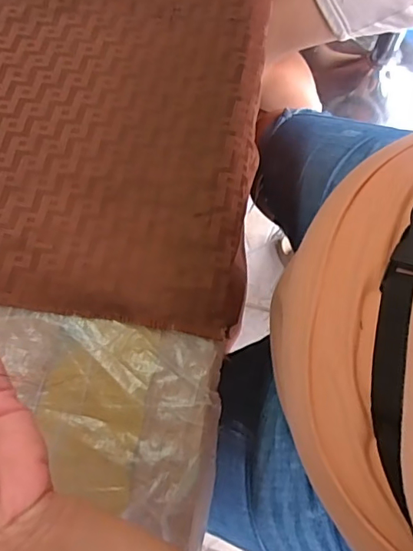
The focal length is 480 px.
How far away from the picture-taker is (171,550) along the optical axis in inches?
9.53

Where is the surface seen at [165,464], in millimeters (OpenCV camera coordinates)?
(-25, 114, 325)

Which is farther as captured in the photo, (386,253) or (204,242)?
(204,242)

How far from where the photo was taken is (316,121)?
0.569 meters

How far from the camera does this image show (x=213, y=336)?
13.08 inches

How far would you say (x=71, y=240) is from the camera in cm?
35.1

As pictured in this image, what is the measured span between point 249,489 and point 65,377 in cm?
19.4

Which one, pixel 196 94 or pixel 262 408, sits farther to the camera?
pixel 262 408

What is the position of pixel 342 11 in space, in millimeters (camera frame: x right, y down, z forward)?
(177, -342, 560)

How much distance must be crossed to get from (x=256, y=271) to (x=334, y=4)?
0.572 metres

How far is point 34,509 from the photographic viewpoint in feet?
0.725

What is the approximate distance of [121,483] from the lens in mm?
325

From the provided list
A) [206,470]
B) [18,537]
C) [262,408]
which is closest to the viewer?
[18,537]

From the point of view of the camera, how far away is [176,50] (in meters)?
0.374

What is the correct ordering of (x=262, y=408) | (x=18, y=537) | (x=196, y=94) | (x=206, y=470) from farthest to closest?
(x=262, y=408) > (x=196, y=94) > (x=206, y=470) > (x=18, y=537)

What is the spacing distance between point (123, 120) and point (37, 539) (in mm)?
272

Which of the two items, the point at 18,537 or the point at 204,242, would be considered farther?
the point at 204,242

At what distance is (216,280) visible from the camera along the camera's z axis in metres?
0.334

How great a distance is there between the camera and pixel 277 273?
101.0 cm

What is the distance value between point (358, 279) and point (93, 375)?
0.186 metres

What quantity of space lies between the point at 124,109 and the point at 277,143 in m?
0.280

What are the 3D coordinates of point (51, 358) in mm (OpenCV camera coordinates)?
(-105, 53, 343)

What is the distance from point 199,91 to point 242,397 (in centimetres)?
27.2
